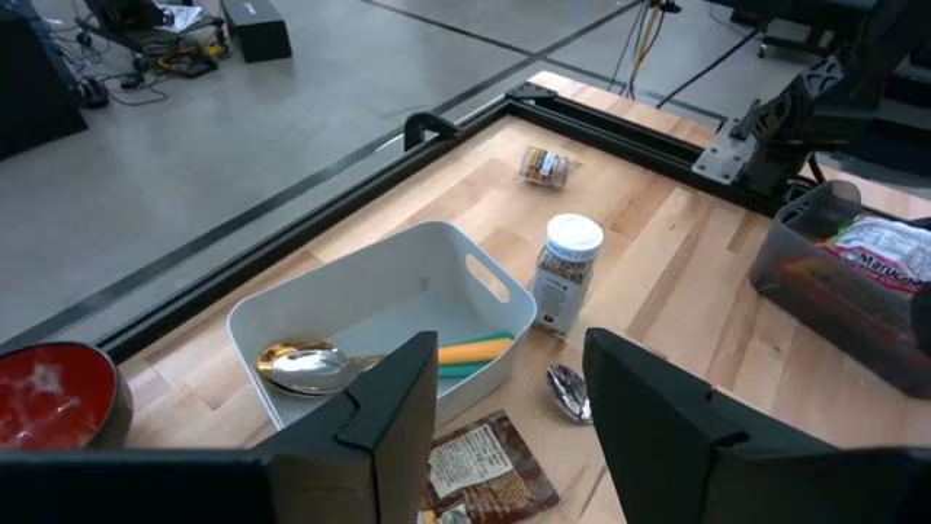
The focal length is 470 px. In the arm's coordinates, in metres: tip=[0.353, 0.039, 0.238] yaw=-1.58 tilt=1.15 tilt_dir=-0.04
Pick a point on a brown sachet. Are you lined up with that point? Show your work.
Brown sachet: pixel (480, 465)
Going straight down, the gripper lands: below the picture
Offset right in the picture ≈ 0.012 m
Offset up in the picture ≈ 0.077 m
Picture right, in the arm's axes = (cos(yaw), sin(yaw)) = (cos(-1.58), sin(-1.58)) = (-0.009, -1.000)
Picture up, in the arm's axes = (-sin(yaw), cos(yaw)) = (1.000, -0.009)
Move = offset right * picture right + offset up * picture up = 0.012 * (-0.009, -1.000) + 0.077 * (1.000, -0.009) = (0.077, -0.013) m
New position = tip + move = (0.353, 0.039) + (0.077, -0.013) = (0.430, 0.026) m
Distance to move = sqrt(0.077^2 + (-0.013)^2) = 0.078 m
Lined up (within 0.02 m)? 0.078 >= 0.02, so no
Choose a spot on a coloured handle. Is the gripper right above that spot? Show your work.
Coloured handle: pixel (474, 351)
Going straight down, the gripper lands: below the picture
Offset right in the picture ≈ 0.008 m
Offset up in the picture ≈ 0.156 m
Picture right, in the arm's axes = (cos(yaw), sin(yaw)) = (cos(-1.58), sin(-1.58)) = (-0.009, -1.000)
Picture up, in the arm's axes = (-sin(yaw), cos(yaw)) = (1.000, -0.009)
Move = offset right * picture right + offset up * picture up = 0.008 * (-0.009, -1.000) + 0.156 * (1.000, -0.009) = (0.156, -0.009) m
New position = tip + move = (0.353, 0.039) + (0.156, -0.009) = (0.509, 0.030) m
Distance to move = sqrt(0.156^2 + (-0.009)^2) = 0.156 m
Lined up (within 0.02 m)? 0.156 >= 0.02, so no
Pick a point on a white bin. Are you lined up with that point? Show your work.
White bin: pixel (381, 323)
Going straight down, the gripper lands: below the picture
Offset right in the picture ≈ -0.074 m
Offset up in the picture ≈ 0.204 m
Picture right, in the arm's axes = (cos(yaw), sin(yaw)) = (cos(-1.58), sin(-1.58)) = (-0.009, -1.000)
Picture up, in the arm's axes = (-sin(yaw), cos(yaw)) = (1.000, -0.009)
Move = offset right * picture right + offset up * picture up = -0.074 * (-0.009, -1.000) + 0.204 * (1.000, -0.009) = (0.205, 0.072) m
New position = tip + move = (0.353, 0.039) + (0.205, 0.072) = (0.558, 0.111) m
Distance to move = sqrt(0.205^2 + 0.072^2) = 0.217 m
Lined up (within 0.02 m)? 0.217 >= 0.02, so no
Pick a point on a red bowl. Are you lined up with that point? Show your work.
Red bowl: pixel (51, 396)
Going straight down, the gripper lands: below the picture
Offset right in the picture ≈ -0.285 m
Offset up in the picture ≈ 0.102 m
Picture right, in the arm's axes = (cos(yaw), sin(yaw)) = (cos(-1.58), sin(-1.58)) = (-0.009, -1.000)
Picture up, in the arm's axes = (-sin(yaw), cos(yaw)) = (1.000, -0.009)
Move = offset right * picture right + offset up * picture up = -0.285 * (-0.009, -1.000) + 0.102 * (1.000, -0.009) = (0.105, 0.284) m
New position = tip + move = (0.353, 0.039) + (0.105, 0.284) = (0.458, 0.323) m
Distance to move = sqrt(0.105^2 + 0.284^2) = 0.303 m
Lined up (within 0.02 m)? 0.303 >= 0.02, so no
